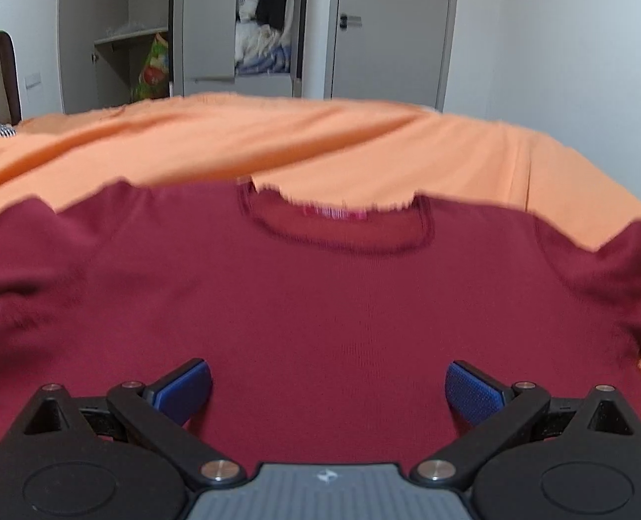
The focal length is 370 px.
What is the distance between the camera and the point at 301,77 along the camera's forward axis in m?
2.389

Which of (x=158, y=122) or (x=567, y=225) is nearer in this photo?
(x=567, y=225)

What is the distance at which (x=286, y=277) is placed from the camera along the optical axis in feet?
0.748

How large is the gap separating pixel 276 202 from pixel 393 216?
105 mm

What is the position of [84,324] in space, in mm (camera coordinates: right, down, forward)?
(-136, 36, 179)

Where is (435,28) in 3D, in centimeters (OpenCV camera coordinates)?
(83.1, -172.2, 224.5)

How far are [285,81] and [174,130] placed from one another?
2241 millimetres

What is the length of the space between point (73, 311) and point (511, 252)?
1.050 ft

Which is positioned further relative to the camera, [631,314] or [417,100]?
[417,100]

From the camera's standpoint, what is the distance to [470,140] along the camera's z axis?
0.534 metres

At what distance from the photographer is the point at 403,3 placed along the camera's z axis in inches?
84.71

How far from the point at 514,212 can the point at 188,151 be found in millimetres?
381

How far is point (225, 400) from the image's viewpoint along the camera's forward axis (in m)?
0.150

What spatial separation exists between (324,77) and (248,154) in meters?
2.412

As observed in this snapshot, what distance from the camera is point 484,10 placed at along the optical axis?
212.0 centimetres

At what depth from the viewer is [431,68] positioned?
7.975ft

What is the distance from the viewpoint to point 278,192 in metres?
0.334

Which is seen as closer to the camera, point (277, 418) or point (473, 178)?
point (277, 418)

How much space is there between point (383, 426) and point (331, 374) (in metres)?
0.036

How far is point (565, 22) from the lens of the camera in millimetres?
1415

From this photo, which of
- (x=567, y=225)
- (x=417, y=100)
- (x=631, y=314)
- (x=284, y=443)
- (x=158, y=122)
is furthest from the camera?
(x=417, y=100)

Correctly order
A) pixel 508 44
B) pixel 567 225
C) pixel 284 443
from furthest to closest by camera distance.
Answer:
pixel 508 44
pixel 567 225
pixel 284 443

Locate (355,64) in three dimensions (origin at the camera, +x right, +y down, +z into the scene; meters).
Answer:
(0.243, -1.431, 2.433)
